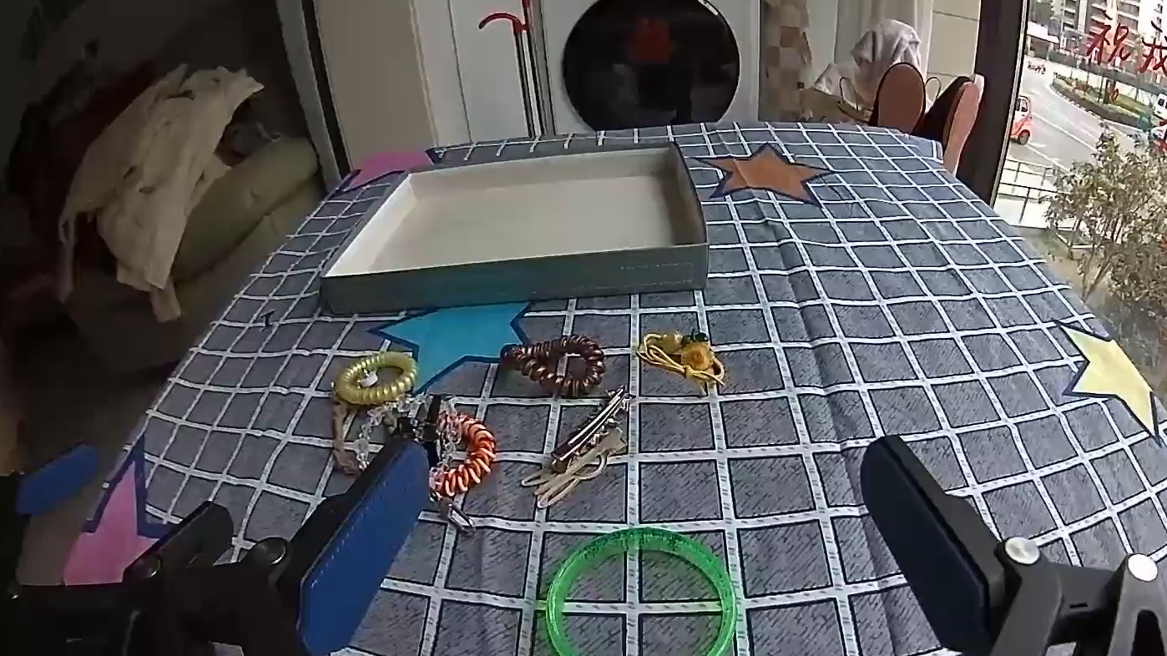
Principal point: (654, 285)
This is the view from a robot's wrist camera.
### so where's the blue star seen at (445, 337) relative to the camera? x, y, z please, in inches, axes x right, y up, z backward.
(-5.2, -1.1, -13.0)

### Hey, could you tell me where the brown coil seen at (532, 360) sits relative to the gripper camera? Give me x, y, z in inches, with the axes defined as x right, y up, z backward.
(-2.4, -1.4, -11.0)

